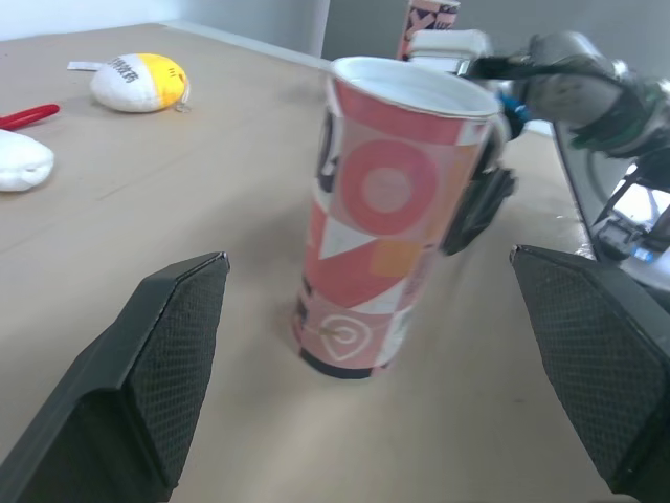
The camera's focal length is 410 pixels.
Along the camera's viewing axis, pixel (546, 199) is 46 cm out.
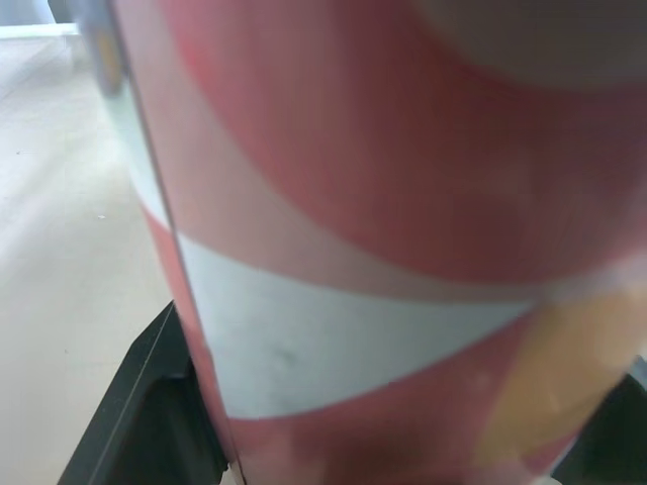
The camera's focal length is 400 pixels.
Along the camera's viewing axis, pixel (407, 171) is 5 cm out.
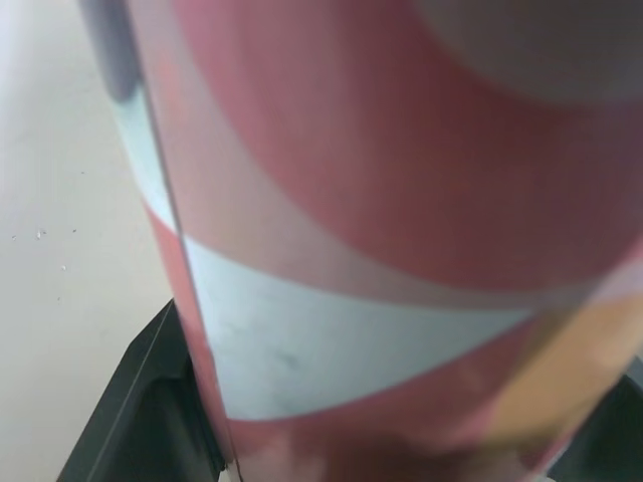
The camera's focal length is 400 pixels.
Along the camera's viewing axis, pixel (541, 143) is 4 cm out.
